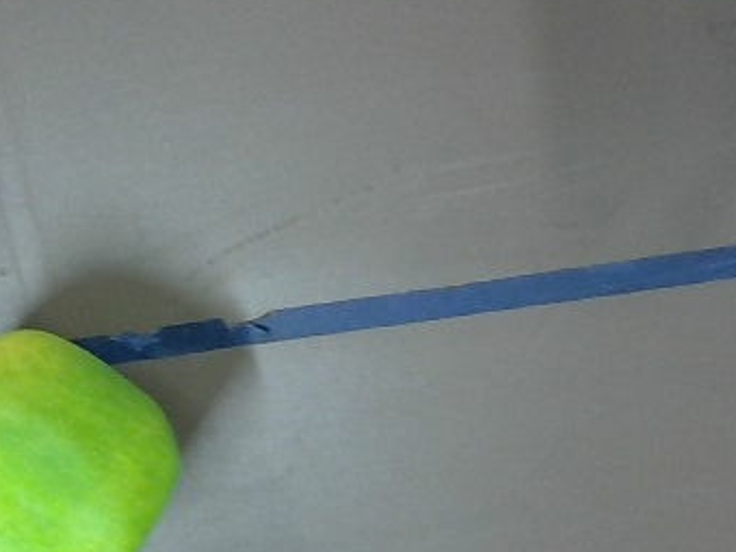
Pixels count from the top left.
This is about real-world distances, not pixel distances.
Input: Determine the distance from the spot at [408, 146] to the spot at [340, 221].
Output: 3.0 cm
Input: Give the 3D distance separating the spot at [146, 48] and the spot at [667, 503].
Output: 20.9 cm
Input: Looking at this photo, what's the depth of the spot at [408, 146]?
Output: 28.8 cm
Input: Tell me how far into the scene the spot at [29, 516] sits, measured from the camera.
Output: 26.3 cm
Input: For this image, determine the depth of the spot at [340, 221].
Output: 29.6 cm
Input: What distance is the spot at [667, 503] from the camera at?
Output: 31.5 cm
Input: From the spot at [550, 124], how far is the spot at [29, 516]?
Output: 17.6 cm
